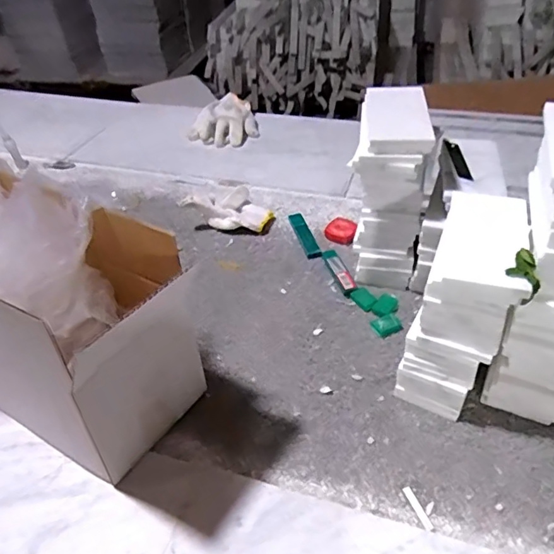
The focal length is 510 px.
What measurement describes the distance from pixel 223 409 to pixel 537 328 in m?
0.356

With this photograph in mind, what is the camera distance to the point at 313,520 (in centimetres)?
49.7

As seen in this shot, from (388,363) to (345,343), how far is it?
6.5cm

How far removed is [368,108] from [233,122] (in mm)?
496

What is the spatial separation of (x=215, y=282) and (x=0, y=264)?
32.1 cm

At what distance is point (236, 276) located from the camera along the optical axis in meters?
0.801

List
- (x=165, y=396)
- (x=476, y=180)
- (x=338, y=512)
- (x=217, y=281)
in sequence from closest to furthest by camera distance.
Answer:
(x=338, y=512) → (x=165, y=396) → (x=476, y=180) → (x=217, y=281)

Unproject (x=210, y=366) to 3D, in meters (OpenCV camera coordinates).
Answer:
(-0.087, 0.118, 0.668)

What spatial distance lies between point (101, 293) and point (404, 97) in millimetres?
470

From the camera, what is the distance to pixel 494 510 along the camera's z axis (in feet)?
1.668

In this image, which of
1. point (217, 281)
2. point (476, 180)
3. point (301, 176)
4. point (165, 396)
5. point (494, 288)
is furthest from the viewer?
point (301, 176)

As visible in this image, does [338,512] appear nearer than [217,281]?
Yes

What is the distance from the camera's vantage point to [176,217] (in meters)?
0.962

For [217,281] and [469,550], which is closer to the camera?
[469,550]

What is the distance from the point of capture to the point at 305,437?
22.81 inches

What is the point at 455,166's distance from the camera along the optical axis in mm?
674

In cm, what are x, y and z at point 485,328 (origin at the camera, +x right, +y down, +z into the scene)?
(20.2, 5.0, 49.6)

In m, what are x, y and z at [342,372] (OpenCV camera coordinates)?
(0.084, 0.121, 0.650)

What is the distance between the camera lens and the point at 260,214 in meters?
0.922

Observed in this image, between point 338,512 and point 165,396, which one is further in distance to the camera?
point 165,396

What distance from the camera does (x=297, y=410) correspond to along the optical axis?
608 mm

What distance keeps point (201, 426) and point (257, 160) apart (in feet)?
2.078

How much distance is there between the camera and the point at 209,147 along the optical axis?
1157 millimetres
